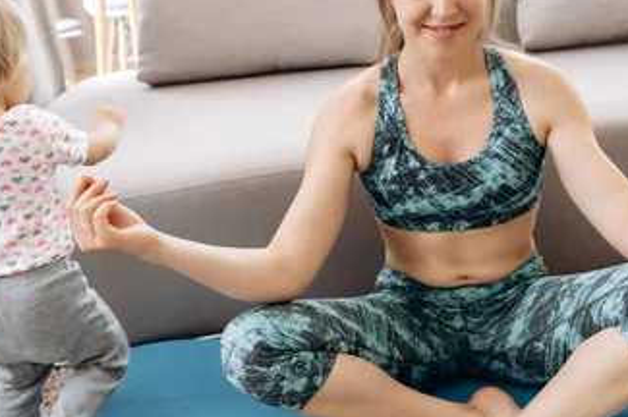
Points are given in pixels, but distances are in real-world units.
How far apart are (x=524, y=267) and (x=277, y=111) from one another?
74cm

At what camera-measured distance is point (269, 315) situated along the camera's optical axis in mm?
1162

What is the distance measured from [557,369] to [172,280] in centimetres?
78

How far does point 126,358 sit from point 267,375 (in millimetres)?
359

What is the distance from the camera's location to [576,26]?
6.49ft

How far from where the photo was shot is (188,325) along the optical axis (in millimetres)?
1701

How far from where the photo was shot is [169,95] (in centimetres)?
204

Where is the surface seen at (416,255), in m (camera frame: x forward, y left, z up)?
(1.29, -0.16, -0.08)

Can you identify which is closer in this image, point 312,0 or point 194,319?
point 194,319

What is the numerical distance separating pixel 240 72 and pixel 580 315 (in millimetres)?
1214

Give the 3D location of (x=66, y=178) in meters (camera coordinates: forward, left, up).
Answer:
(1.63, 0.47, 0.06)

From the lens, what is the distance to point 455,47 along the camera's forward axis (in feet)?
3.73

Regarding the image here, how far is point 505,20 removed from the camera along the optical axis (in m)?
2.11

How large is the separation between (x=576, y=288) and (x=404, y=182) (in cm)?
30

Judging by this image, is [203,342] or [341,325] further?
[203,342]

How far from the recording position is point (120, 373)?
138 cm

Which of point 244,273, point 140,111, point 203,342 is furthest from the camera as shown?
point 140,111

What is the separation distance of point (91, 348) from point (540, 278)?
0.72 metres

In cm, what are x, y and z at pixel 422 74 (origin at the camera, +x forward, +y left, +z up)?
(123, -16, 20)

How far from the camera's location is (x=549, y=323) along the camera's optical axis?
1.20m

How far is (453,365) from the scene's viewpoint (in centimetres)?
132

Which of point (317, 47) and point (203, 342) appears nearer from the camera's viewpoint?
point (203, 342)

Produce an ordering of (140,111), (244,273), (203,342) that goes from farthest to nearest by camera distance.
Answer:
1. (140,111)
2. (203,342)
3. (244,273)
